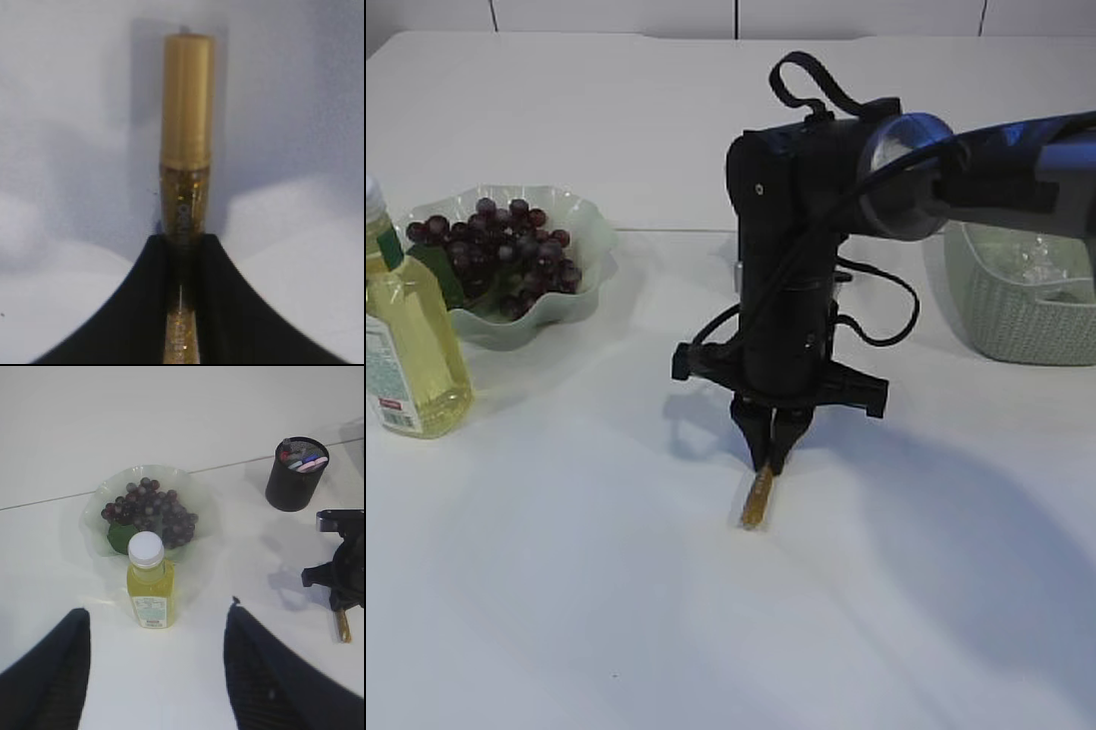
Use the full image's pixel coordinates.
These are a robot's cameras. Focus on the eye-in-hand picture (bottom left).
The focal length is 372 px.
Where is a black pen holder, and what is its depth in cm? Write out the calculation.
Location: (296, 474)
Edge pixels: (274, 463), (317, 484)
Span in pixels = √((317 − 274)² + (484 − 463)²) = 48 px
Actual span ≈ 8.1 cm
Distance from the camera = focal length × actual span ÷ span in pixels = 372 × 8.1 ÷ 48 = 62.8 cm
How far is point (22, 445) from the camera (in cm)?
81.6
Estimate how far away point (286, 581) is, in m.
0.60
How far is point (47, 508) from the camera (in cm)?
71.7
